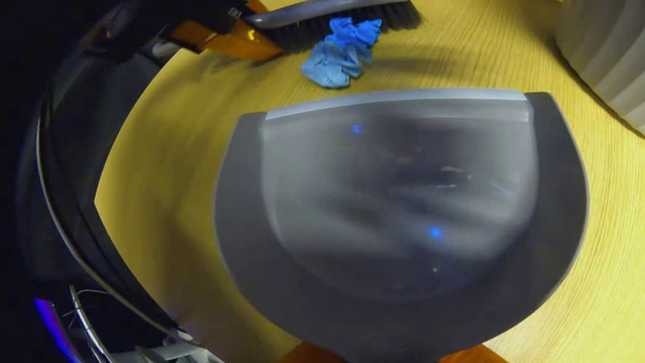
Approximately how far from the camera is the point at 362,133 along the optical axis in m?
0.15

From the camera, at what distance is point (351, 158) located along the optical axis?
0.487ft

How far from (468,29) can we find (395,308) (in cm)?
25.0

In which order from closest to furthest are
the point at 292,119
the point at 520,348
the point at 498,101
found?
1. the point at 520,348
2. the point at 498,101
3. the point at 292,119

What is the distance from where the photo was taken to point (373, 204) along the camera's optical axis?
137 millimetres

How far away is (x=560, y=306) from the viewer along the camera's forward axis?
7.1 cm

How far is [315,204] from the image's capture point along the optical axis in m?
0.15

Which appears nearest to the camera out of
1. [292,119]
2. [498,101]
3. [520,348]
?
[520,348]

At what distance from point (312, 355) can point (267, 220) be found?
9.6 cm

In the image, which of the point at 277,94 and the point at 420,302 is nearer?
the point at 420,302

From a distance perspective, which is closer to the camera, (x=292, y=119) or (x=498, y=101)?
(x=498, y=101)

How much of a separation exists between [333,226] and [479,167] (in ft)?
0.30

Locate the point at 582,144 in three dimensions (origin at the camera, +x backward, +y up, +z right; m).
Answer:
(-0.091, 0.035, 0.157)

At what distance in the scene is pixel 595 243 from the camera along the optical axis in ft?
0.23

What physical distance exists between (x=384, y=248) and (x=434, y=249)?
0.03 meters

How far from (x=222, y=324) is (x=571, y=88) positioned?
13.44 inches

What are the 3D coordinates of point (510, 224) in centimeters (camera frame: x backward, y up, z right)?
(-10.5, -2.4, 9.9)

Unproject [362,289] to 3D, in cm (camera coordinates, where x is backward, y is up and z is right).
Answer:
(-12.5, -6.7, 2.0)

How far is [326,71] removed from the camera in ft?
0.58

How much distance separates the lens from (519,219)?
0.338ft

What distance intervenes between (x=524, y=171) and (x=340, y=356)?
14.6 cm

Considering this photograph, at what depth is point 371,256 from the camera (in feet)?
0.42
